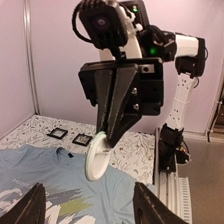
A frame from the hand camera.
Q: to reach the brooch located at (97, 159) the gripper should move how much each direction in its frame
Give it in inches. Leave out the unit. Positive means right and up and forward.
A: (0.2, 0.0, 1.1)
